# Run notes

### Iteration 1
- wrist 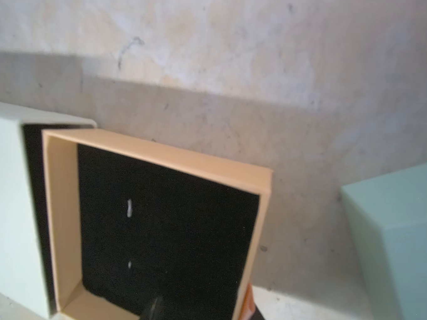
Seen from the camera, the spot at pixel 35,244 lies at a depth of 3.3 in.
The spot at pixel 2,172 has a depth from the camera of 3.2 in.

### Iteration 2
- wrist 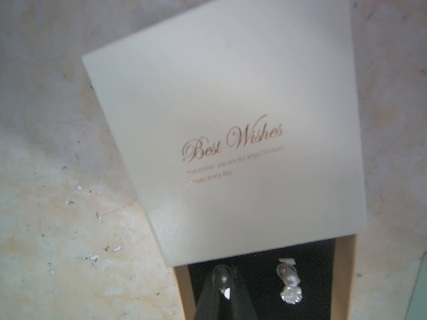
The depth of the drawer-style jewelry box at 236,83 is 2.8 in.
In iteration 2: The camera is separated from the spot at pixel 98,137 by 4.9 in.
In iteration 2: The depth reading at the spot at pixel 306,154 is 2.8 in.
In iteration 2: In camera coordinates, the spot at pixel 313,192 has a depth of 2.8 in.
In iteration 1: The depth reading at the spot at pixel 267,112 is 3.5 in.
